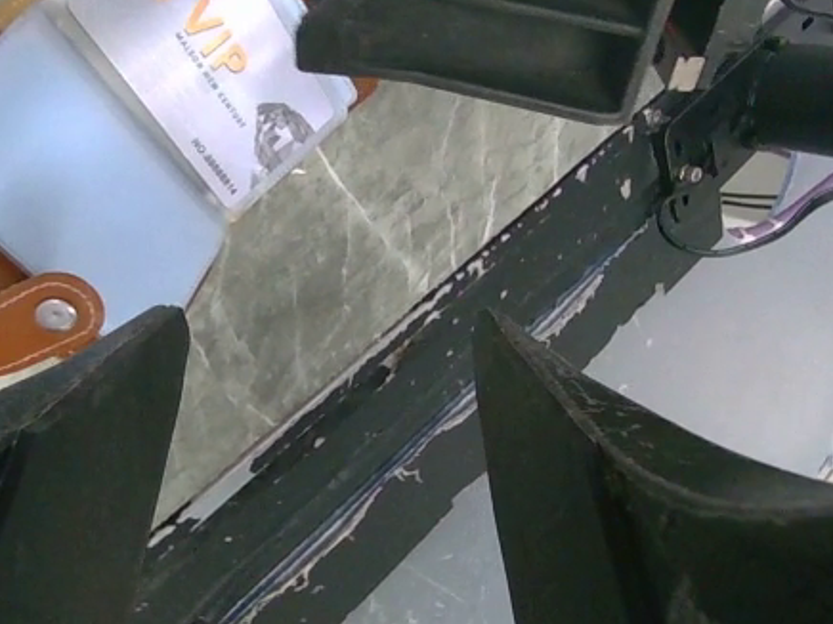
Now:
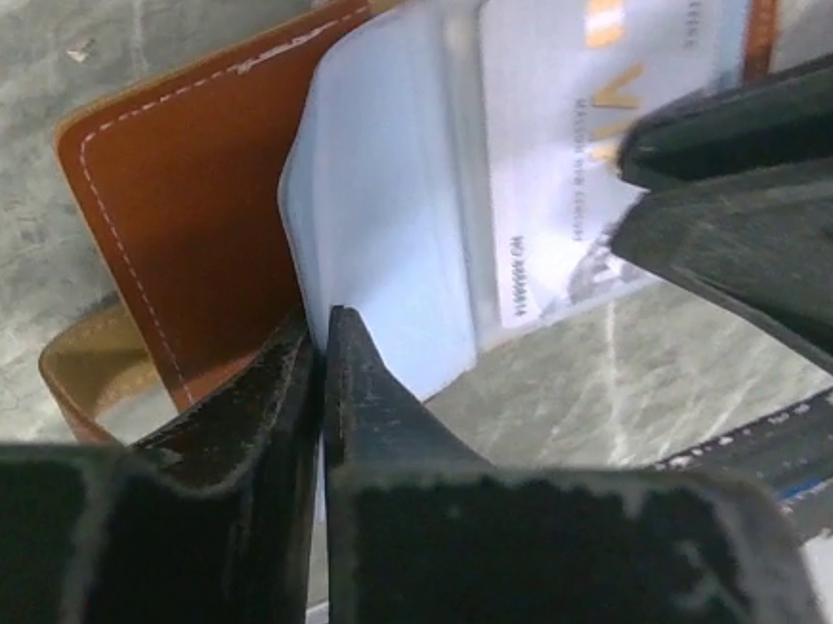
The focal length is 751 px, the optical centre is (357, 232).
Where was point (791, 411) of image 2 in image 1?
[549, 196]
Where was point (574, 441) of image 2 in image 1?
[367, 275]
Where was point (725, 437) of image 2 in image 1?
[502, 235]
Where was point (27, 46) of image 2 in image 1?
out of view
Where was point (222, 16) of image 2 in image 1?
out of view
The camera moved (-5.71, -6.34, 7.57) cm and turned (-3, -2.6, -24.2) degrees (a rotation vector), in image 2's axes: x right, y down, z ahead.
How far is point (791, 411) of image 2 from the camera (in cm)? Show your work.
Same point in image 1: (549, 196)
Lens distortion: small
With the camera's turn undone = (549, 196) rotated by (3, 2.6, 24.2) degrees = (591, 247)
Disparity in x = 591 - 791 = -200 px
Pixels from centre = 591 - 357 = 234 px
Depth = (focal length × move right - pixels from centre × move ahead) / disparity = (751 × (-5.71) - 234 × 7.57) / (-200) = (-4288.21 - 1771.38) / (-200) = -6059.59 / (-200) = 30.3 cm
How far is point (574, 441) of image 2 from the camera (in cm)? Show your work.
Same point in image 1: (367, 275)
Lens distortion: small
With the camera's turn undone = (367, 275) rotated by (3, 2.6, 24.2) degrees = (390, 244)
Disparity in y = 244 - 441 = -197 px
Pixels from centre = 244 - 232 = 12 px
Depth = (focal length × move down - pixels from centre × move ahead) / disparity = (751 × (-6.34) - 12 × 7.57) / (-197) = (-4761.34 - 90.84) / (-197) = -4852.18 / (-197) = 24.6 cm
